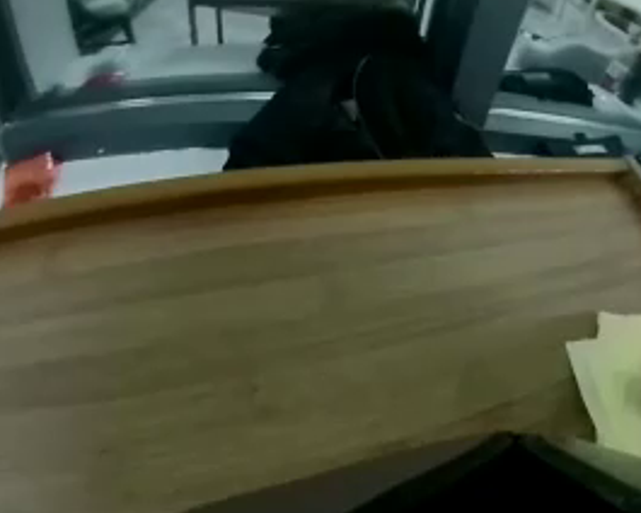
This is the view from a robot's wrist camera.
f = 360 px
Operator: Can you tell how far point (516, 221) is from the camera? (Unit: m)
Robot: ~0.184 m
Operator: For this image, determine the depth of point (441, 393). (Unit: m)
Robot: ~0.142 m
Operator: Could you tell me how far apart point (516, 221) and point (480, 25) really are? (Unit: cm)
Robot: ~40.1 cm
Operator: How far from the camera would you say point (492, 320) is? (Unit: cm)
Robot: ~15.5 cm
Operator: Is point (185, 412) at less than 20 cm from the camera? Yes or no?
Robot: Yes
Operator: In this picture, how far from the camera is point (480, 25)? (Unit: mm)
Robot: ~427 mm
